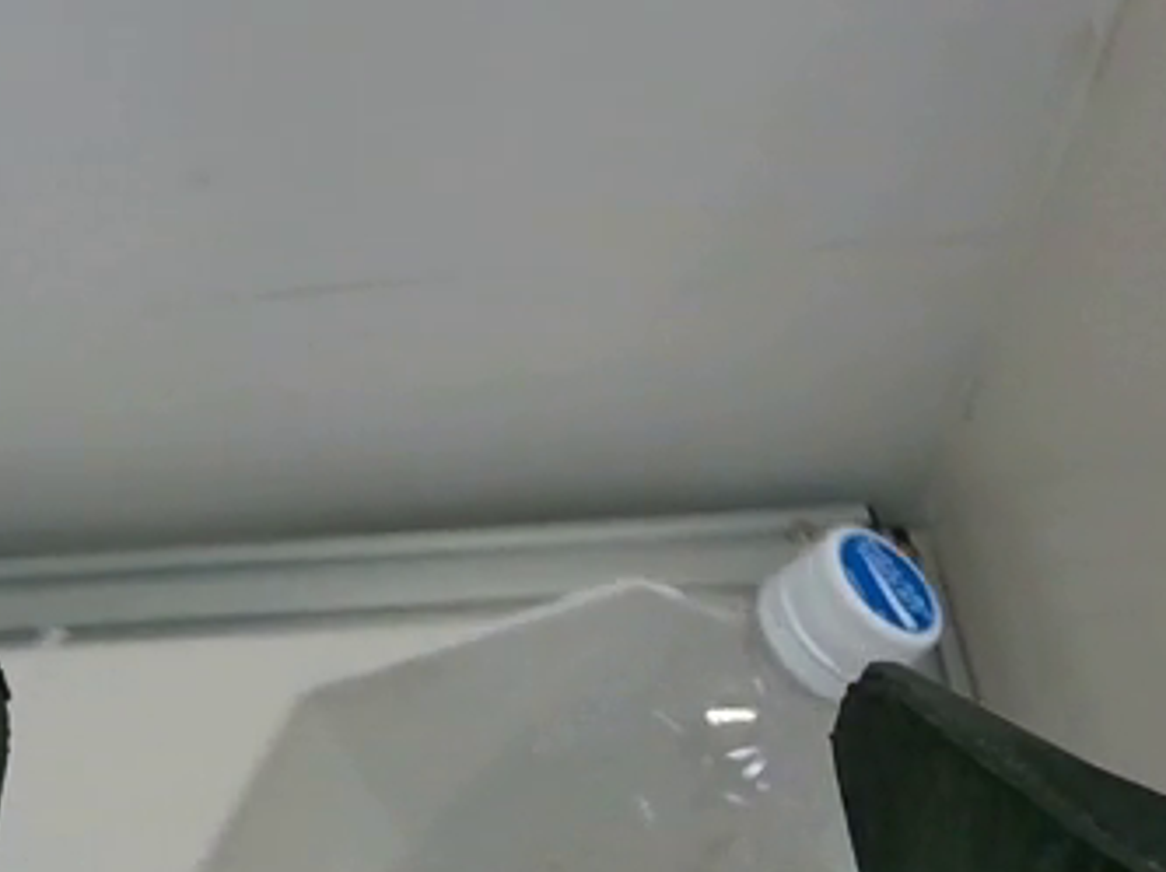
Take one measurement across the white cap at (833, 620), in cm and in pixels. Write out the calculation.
True size ≈ 3.4 cm
Edge pixels: (778, 658), (914, 567)
Size in the image = √((914 − 778)² + (658 − 567)²) = 164 px
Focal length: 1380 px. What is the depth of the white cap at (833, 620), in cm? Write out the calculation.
Depth = focal length × true size / size in the image = 1380 × 3.4 / 164 = 28.6 cm
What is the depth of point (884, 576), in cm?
27.3
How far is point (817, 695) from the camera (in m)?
0.272
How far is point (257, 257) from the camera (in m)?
0.551
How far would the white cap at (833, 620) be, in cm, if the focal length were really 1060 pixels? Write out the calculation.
Depth = focal length × true size / size in the image = 1060 × 3.4 / 164 = 22.0 cm
